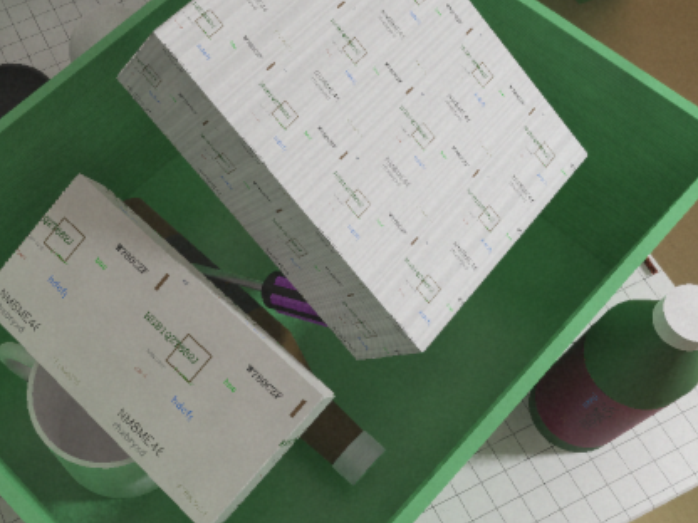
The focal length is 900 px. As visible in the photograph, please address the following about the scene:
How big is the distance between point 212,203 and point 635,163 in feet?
0.92

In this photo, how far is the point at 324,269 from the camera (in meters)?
0.45

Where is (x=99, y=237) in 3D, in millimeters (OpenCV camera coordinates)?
(-132, -13, 467)

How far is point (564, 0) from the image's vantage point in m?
1.89

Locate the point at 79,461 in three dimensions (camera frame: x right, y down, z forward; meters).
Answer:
(-0.146, 0.110, 0.476)

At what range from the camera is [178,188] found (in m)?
0.66

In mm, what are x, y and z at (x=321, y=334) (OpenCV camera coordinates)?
(-19, 50, 621)

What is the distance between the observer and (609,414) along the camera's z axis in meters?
0.54

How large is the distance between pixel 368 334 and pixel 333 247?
60 millimetres

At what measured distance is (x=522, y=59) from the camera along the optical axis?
22.70 inches

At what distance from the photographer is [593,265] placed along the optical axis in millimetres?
667

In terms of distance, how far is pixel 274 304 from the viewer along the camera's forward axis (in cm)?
52.1

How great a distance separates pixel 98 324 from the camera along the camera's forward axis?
1.513 ft

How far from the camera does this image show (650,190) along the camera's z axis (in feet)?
1.92
